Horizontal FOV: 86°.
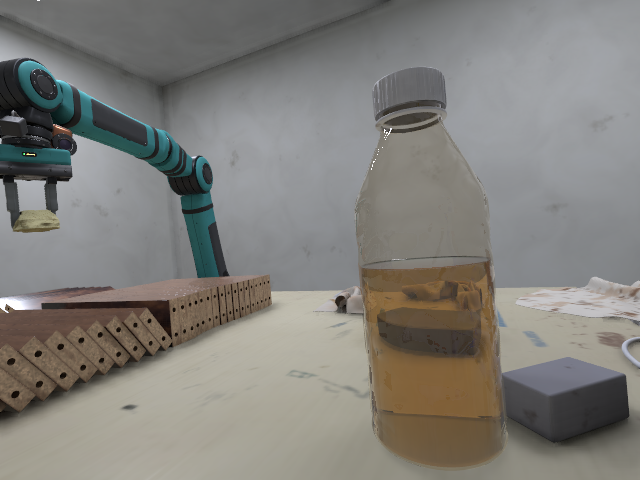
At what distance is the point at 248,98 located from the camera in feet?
10.754

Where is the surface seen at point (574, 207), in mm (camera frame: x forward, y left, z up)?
(2232, -1662, 212)

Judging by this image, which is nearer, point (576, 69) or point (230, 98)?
point (576, 69)

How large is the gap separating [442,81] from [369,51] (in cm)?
297.2

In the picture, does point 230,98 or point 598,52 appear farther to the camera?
point 230,98

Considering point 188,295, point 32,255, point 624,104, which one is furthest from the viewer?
point 32,255

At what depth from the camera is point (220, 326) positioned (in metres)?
0.524

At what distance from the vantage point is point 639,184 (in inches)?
82.32

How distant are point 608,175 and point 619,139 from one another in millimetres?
225

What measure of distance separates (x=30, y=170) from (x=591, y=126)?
9.199 ft

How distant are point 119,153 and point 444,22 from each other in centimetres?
301.6

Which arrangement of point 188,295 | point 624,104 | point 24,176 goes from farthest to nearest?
point 624,104 > point 24,176 > point 188,295

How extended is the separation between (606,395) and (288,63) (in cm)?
337.1

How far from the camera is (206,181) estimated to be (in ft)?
3.587

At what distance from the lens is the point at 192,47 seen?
3.083 metres

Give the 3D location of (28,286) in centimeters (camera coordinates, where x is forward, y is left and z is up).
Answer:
(251.4, 214.4, -34.2)

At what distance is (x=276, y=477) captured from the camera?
0.174 metres

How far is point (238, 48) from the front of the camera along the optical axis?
124.38 inches

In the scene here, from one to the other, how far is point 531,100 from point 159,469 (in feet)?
9.255

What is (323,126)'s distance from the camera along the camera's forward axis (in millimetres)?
2960

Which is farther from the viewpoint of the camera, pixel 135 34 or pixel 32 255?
pixel 135 34

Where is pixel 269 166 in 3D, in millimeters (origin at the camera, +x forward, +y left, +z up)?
(3205, 474, 689)

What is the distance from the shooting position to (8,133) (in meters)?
0.496
